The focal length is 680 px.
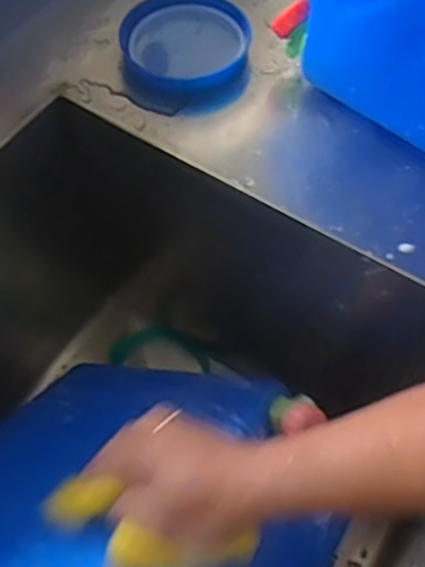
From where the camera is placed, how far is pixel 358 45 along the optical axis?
50.6cm

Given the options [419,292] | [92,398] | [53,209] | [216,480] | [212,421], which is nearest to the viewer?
[216,480]

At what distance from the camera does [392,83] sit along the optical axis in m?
0.503

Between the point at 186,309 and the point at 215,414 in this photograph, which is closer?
the point at 215,414

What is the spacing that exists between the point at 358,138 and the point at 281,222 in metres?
0.108

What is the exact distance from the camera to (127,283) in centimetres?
94.5

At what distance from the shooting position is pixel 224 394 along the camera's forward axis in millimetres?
620

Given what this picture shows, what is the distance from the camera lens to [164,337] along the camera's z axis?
906 mm

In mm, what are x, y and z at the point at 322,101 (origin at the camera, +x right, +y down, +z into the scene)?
(99, -164, 603)

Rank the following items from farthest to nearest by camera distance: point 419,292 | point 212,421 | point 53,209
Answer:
point 53,209 → point 212,421 → point 419,292

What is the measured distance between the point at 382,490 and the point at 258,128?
328 millimetres

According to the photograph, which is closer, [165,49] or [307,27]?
[307,27]

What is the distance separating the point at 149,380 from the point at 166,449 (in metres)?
0.196

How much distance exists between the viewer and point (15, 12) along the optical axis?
2.358 feet

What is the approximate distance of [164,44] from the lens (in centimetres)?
64.1

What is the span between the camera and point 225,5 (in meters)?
0.637

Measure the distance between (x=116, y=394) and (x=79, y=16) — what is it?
1.350ft

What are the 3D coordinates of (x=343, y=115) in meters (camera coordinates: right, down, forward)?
(0.116, -0.148, 0.594)

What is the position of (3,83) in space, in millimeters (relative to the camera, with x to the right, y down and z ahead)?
(-231, -220, 739)

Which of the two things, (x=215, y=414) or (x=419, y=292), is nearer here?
(x=419, y=292)

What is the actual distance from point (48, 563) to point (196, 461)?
11.9 cm

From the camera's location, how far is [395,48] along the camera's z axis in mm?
471

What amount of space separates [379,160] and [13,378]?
2.008ft
